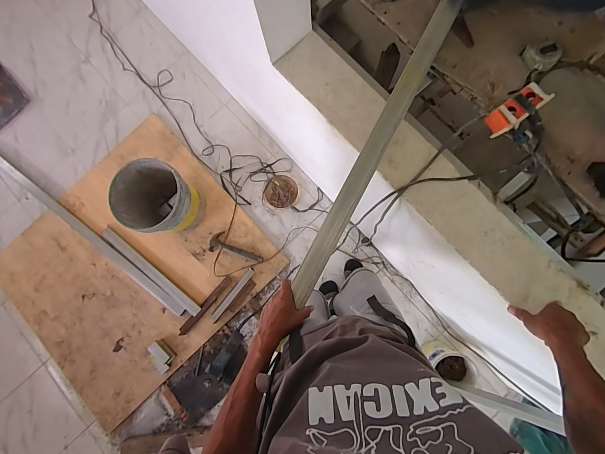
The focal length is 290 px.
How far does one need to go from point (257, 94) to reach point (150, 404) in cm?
152.1

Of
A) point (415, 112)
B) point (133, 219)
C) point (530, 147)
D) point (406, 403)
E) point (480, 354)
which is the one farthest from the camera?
point (415, 112)

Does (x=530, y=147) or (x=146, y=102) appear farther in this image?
(x=146, y=102)

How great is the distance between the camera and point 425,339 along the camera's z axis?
132.6 centimetres

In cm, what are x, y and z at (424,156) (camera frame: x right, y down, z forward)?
(29.2, -16.9, 69.1)

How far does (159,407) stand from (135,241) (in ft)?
2.650

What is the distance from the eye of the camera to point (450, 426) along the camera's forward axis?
0.307 m

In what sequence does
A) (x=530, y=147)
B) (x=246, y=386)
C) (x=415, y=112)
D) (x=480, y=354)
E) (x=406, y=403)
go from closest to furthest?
(x=406, y=403) → (x=246, y=386) → (x=530, y=147) → (x=480, y=354) → (x=415, y=112)

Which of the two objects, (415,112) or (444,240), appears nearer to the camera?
(444,240)

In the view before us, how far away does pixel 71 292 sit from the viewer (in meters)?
1.450

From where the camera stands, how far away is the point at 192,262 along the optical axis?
56.75 inches

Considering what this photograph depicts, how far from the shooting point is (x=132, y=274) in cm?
143.4

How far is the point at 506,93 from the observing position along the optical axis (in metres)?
0.685

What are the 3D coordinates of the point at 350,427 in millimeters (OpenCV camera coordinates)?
(57, 240, 345)

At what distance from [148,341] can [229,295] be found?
0.452 metres

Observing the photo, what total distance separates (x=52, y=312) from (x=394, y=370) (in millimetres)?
1759

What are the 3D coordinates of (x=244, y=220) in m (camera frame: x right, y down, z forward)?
(-0.289, -0.032, 1.438)

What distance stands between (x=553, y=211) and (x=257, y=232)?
143.4 cm

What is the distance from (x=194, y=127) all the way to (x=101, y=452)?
1.658m

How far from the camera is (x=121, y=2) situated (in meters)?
1.633

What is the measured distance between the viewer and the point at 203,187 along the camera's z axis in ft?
4.752

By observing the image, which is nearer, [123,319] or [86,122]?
[123,319]

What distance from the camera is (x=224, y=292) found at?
1389 mm
